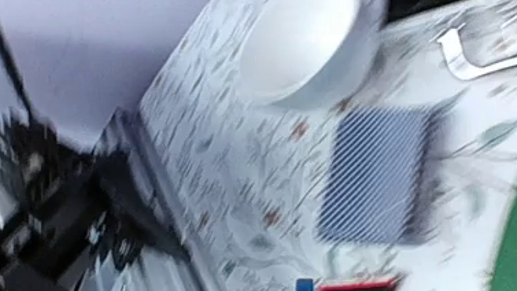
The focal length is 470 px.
Question: Which side of centre would the card deck appear on in a copy of this photo wrongly mirrored left-to-right once, left or right?
Answer: left

Question: If the camera panned left, would the card deck's distance from the centre of the view grow?
Answer: yes

